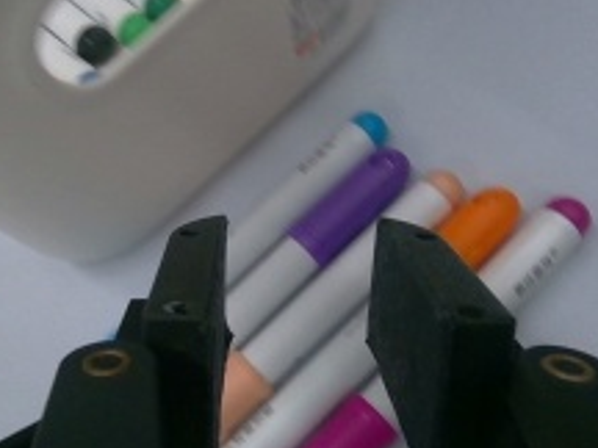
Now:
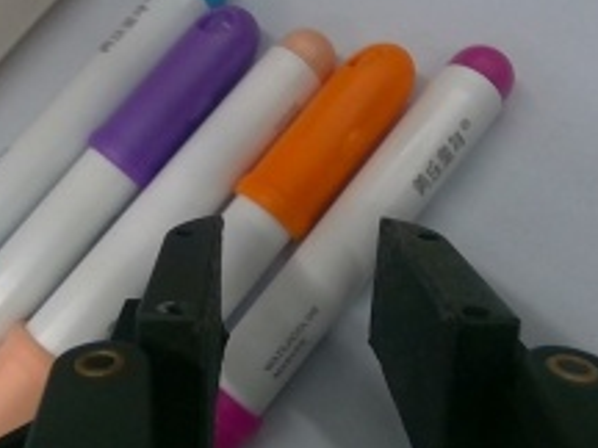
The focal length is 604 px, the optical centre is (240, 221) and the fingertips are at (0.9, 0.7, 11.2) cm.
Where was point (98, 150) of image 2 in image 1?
[294, 238]
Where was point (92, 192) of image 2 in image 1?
[288, 267]
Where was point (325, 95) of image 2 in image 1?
[455, 219]
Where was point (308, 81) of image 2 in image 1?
[444, 207]
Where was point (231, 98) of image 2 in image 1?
[388, 213]
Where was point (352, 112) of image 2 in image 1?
[474, 233]
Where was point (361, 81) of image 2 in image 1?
[481, 212]
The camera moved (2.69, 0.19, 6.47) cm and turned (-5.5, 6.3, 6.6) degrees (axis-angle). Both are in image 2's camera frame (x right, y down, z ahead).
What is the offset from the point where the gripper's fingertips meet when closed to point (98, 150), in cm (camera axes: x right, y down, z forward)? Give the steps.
Same point in image 1: (294, 238)
Lens distortion: small
Without the rotation = (294, 238) rotated by (5.5, -6.3, -6.6) degrees = (226, 178)
Parallax in x = 226 - 98 = 128 px
Pixels from centre = 226 - 240 = -14 px
Depth = (focal length * move right - pixels from centre * move ahead) / parallax = (604 * 2.69 - (-14) * 6.47) / 128 = (1624.76 - (-90.58)) / 128 = 1715.34 / 128 = 13.4 cm
Right of the camera = (x - centre x) * depth / focal length = (98 - 240) * 13.4 / 604 = -3.2 cm
Down from the camera = (y - centre y) * depth / focal length = (150 - 221) * 13.4 / 604 = -1.6 cm
Offset = (right, down, depth) - fingertips = (-3.2, -1.6, 13.4) - (0.9, 0.7, 11.2) = (-4.1, -2.3, 2.2) cm
If I closed now, would that point be between the fingertips? no
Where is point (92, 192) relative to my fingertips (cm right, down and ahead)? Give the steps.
Same point in image 1: (288, 267)
Lens distortion: small
Without the rotation = (288, 267) rotated by (5.5, -6.3, -6.6) degrees = (223, 207)
Parallax in x = 223 - 92 = 131 px
Pixels from centre = 223 - 240 = -17 px
Depth = (focal length * move right - pixels from centre * move ahead) / parallax = (604 * 2.69 - (-17) * 6.47) / 131 = (1624.76 - (-109.99)) / 131 = 1734.75 / 131 = 13.2 cm
Right of the camera = (x - centre x) * depth / focal length = (92 - 240) * 13.2 / 604 = -3.2 cm
Down from the camera = (y - centre y) * depth / focal length = (192 - 221) * 13.2 / 604 = -0.6 cm
Offset = (right, down, depth) - fingertips = (-3.2, -0.6, 13.2) - (0.9, 0.7, 11.2) = (-4.1, -1.3, 2.0) cm
If I closed now, would that point be between the fingertips? no
